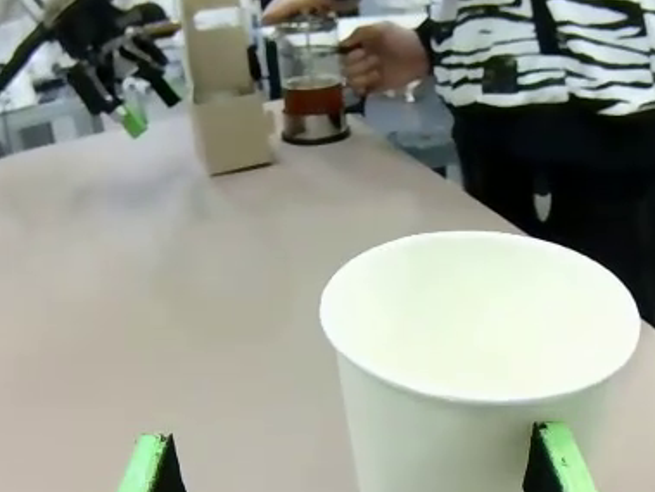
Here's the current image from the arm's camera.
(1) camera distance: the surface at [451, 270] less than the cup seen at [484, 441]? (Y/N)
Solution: N
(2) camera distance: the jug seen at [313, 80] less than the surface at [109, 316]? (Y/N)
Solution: N
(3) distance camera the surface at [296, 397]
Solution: 38.7 centimetres
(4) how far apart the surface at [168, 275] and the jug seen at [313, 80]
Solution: 41.2 centimetres
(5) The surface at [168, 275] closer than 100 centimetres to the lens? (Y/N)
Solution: Y
